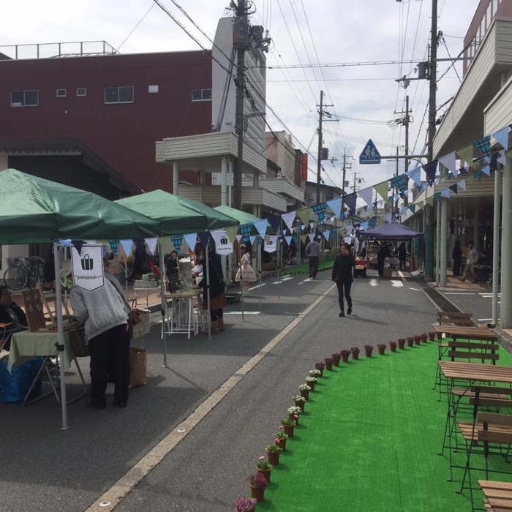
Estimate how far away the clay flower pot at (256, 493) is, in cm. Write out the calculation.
Edge pixels: (257, 485), (257, 501)
Real size ≈ 12.4 cm
Size in the image = 501 − 485 = 16 px
Focal length ≈ 540 px
Distance = focal length × real size ÷ size in the image = 540 × 12.4 ÷ 16 = 418.5 cm
